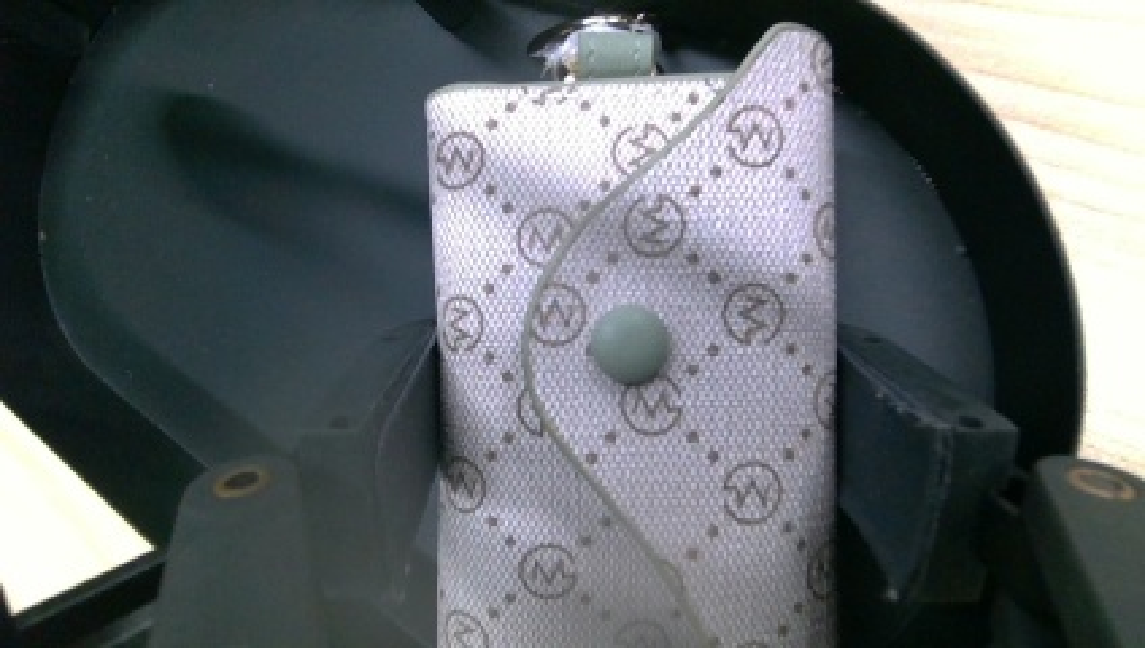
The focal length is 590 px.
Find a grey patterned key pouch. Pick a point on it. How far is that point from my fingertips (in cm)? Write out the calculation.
Where the fingertips would meet: at (618, 357), depth ≈ 11.2 cm
Grey patterned key pouch: at (633, 190), depth ≈ 7.9 cm
Forward = object depth - fingertip depth = 7.9 - 11.2 = -3.3 cm
Right of the fingertips ≈ -0.1 cm
Down from the fingertips ≈ -2.4 cm
Straight-line distance = sqrt(forward^2 + right^2 + down^2) = sqrt((-3.3)^2 + (-0.1)^2 + (-2.4)^2) = 4.1 cm
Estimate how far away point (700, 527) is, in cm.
8.0
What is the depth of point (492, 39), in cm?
14.3
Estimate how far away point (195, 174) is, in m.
0.178
